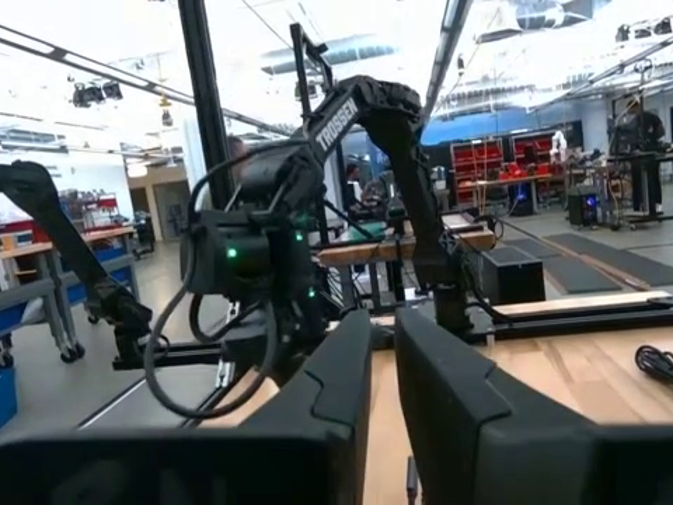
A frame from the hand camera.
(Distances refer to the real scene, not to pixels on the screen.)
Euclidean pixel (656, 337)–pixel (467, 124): 537.1 cm
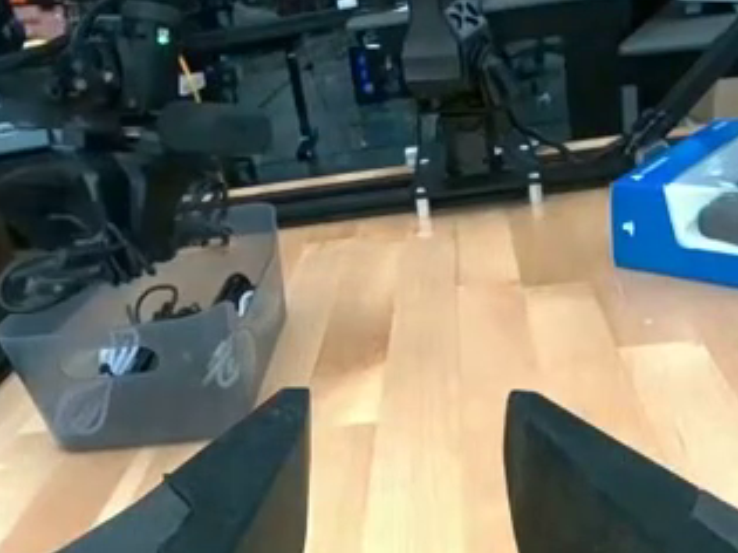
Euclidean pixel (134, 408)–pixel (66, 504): 6.3 cm
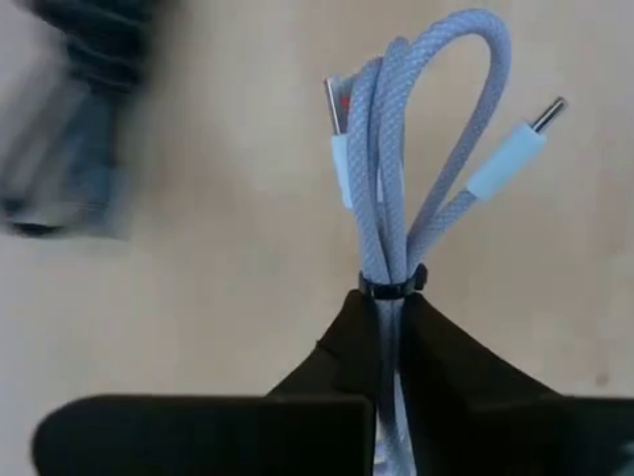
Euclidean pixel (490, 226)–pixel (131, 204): 13.3 cm
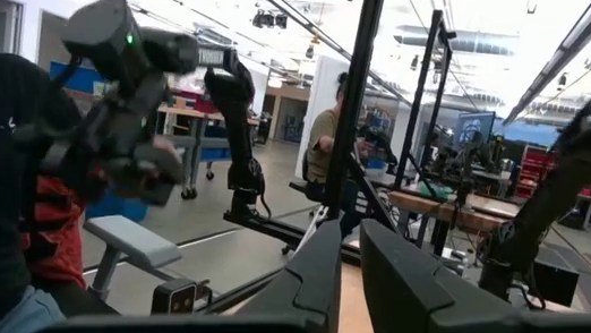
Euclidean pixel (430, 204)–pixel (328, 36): 383.6 cm
